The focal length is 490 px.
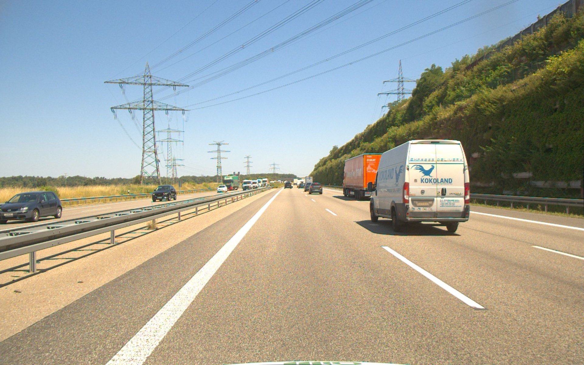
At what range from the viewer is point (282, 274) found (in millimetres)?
8312

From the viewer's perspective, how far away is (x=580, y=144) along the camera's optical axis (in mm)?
28431

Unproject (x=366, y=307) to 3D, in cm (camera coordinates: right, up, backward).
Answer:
(87, -152, -616)

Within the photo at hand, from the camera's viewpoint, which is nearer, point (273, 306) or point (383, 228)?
point (273, 306)

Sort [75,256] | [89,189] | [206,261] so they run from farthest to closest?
[89,189]
[75,256]
[206,261]

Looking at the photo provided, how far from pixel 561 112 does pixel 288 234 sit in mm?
23830

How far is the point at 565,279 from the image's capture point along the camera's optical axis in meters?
7.95

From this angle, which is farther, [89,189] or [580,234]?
[89,189]

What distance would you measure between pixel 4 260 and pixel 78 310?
6.37 feet

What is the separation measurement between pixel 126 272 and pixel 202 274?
54.1 inches

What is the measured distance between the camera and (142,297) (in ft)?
21.7

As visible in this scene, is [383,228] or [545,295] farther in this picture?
[383,228]

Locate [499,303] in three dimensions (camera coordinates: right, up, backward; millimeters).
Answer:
(2607, -1521, -6306)

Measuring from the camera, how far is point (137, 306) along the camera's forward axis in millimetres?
6045

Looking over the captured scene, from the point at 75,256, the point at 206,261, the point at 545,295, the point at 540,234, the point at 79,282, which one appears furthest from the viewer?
the point at 540,234

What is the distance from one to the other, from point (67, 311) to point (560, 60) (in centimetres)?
3408

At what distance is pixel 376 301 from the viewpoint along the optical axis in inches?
256

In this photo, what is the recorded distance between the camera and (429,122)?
58.6m

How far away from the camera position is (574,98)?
2963 cm

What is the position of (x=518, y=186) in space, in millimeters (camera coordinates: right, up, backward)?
(15959, -488, -35288)

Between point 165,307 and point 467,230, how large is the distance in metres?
10.9

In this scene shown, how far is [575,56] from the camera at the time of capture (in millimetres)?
28792

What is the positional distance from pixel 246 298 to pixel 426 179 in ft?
26.3
